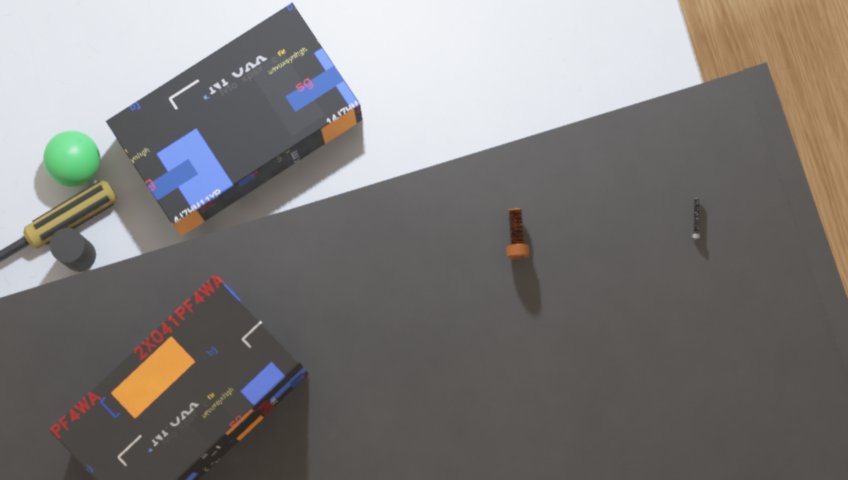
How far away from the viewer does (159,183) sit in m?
1.479

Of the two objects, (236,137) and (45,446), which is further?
(236,137)

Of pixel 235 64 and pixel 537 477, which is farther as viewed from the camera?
pixel 235 64

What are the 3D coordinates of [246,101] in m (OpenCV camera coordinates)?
(-0.131, -0.103, 1.487)

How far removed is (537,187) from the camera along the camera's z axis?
1.135 metres

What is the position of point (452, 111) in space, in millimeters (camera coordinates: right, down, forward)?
(22, -99, 1546)

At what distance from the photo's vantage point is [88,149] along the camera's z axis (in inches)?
59.31

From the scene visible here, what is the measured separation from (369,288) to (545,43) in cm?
47.9

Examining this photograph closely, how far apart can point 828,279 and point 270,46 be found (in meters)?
0.528

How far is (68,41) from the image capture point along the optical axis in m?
1.555

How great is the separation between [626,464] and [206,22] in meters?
0.602

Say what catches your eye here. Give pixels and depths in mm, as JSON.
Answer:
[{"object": "box", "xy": [236, 119], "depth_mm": 1485}, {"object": "screwdriver", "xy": [64, 217], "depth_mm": 1515}]

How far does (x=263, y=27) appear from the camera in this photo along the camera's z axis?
1495 millimetres

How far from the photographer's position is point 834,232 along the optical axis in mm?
2398

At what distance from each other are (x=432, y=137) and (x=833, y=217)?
3.232 feet

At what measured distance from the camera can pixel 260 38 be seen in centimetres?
149.4

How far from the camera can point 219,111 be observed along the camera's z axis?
4.876ft
